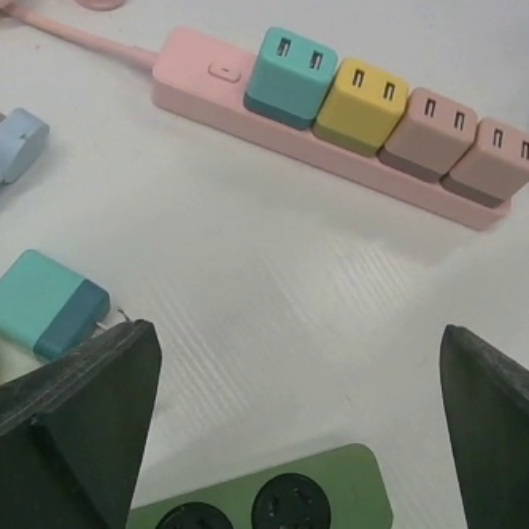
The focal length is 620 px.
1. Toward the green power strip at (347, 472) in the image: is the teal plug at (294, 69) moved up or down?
down
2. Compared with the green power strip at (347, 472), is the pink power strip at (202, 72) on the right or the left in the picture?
left
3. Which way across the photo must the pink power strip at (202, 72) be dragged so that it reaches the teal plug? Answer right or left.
right
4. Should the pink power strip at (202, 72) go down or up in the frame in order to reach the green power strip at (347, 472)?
down
